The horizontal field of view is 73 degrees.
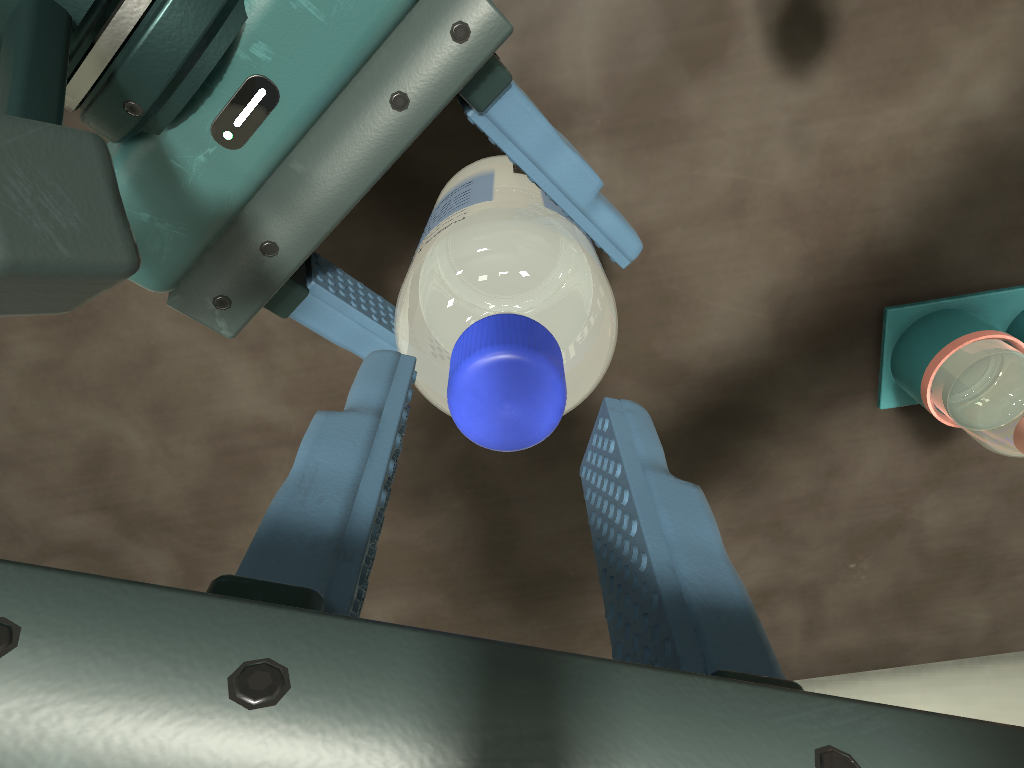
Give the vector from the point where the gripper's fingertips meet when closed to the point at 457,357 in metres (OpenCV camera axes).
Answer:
(-0.011, -0.013, 0.011)

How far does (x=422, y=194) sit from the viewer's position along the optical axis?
299 millimetres

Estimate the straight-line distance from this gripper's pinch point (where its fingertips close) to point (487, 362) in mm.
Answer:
12

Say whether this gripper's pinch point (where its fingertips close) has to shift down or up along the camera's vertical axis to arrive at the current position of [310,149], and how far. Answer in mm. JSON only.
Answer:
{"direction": "up", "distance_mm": 63}

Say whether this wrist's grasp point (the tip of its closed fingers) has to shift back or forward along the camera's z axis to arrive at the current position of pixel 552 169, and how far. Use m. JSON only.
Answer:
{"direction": "forward", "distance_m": 0.046}

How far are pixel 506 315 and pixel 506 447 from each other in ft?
0.106

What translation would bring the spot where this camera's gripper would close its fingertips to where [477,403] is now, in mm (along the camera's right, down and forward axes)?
(-6, -2, 6)

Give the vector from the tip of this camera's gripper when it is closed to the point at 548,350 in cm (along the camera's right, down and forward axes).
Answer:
(1.1, -1.5, 0.8)

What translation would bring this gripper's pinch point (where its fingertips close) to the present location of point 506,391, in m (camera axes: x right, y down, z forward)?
(0.001, -0.005, 0.005)

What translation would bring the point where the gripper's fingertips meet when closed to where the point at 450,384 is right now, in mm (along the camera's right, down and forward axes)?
(-12, -7, 6)

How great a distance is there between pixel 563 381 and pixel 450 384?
1.02 inches

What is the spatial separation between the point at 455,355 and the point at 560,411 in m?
0.029

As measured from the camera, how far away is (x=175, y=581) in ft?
1.292

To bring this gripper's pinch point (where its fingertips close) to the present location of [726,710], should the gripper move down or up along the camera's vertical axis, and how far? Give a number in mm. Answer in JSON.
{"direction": "down", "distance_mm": 23}

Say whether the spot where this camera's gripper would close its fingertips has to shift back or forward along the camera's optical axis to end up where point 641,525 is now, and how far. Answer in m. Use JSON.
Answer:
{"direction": "back", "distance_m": 0.042}

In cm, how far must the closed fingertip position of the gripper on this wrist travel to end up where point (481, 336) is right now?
2.1

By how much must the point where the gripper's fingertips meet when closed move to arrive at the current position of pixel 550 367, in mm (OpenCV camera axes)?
(11, -11, 3)

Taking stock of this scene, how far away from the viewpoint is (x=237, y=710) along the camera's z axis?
0.053m

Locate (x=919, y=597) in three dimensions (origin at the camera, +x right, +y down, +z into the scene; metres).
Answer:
(0.239, 0.125, 0.407)

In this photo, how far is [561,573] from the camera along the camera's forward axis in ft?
1.296
